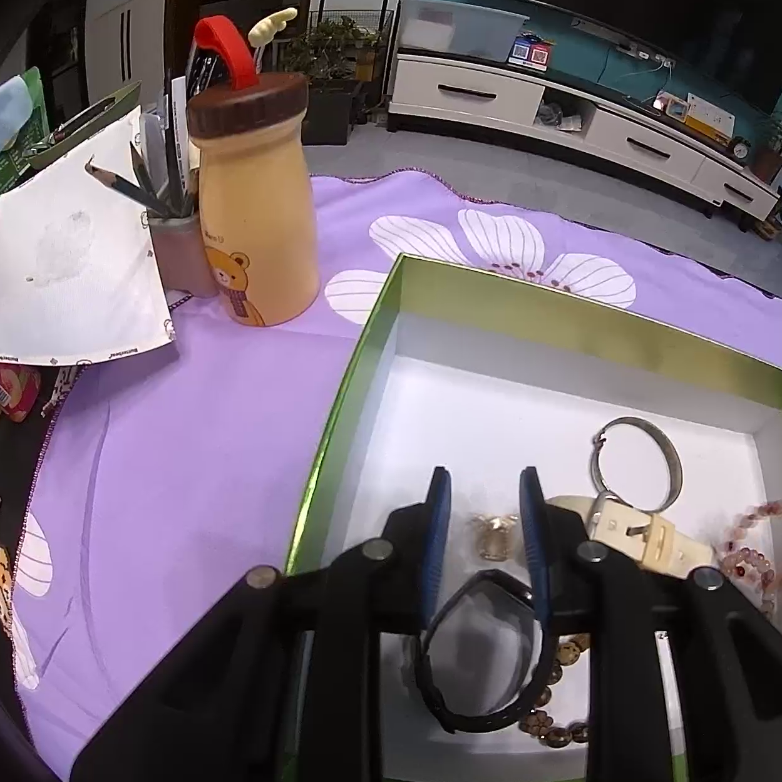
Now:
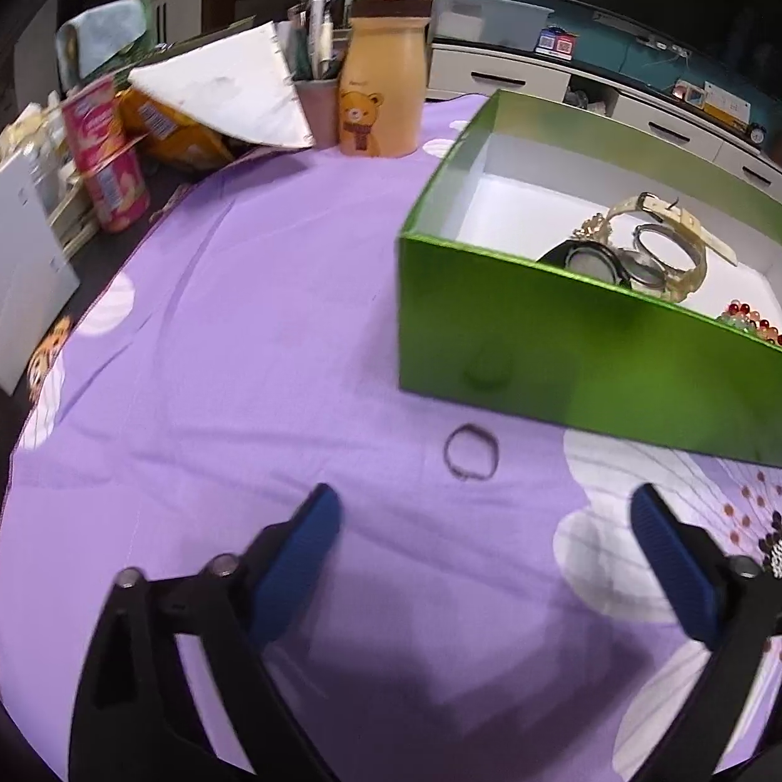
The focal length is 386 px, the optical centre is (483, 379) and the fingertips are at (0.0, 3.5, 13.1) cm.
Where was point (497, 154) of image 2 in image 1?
[409, 337]
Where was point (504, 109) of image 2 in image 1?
[412, 286]
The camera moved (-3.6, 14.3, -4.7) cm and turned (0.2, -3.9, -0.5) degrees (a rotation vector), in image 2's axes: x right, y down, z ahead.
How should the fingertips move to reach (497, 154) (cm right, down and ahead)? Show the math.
Match in image 1: (409, 337)
Lens distortion: too large to triangulate
Depth ≈ 25.0 cm
Right of the camera ≈ 1.0 cm
Down from the camera ≈ -16.6 cm
From the fingertips = (right, down, depth) − fingertips = (1.0, -16.6, 25.0) − (0.0, 3.5, 13.1) = (1.0, -20.1, 11.9) cm
Between the fingers? no
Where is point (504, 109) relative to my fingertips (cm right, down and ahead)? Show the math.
Match in image 1: (412, 286)
Lens distortion: too large to triangulate
Depth ≈ 21.9 cm
Right of the camera ≈ 1.5 cm
Down from the camera ≈ -18.7 cm
From the fingertips = (right, down, depth) − fingertips = (1.5, -18.7, 21.9) − (0.0, 3.5, 13.1) = (1.5, -22.2, 8.8) cm
Between the fingers? no
